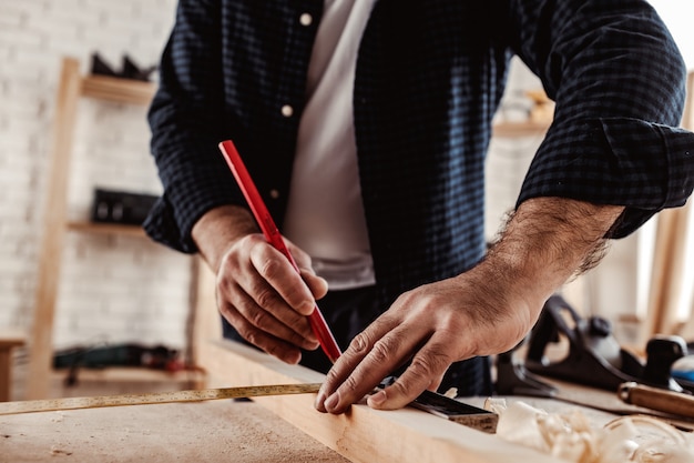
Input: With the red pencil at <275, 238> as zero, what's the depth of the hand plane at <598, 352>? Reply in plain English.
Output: Along the optical axis, the hand plane at <598, 352> is offset behind the red pencil at <275, 238> by 11.1 inches.
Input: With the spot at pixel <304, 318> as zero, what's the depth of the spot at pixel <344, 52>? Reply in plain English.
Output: Along the optical axis, the spot at pixel <344, 52> is offset behind the spot at pixel <304, 318> by 6.6 inches.
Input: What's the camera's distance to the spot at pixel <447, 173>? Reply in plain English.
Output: The image puts the spot at pixel <447, 173> at a depth of 34.1 inches.
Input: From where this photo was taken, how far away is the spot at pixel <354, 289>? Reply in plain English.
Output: Looking through the camera, the spot at pixel <354, 289> is about 35.5 inches away.
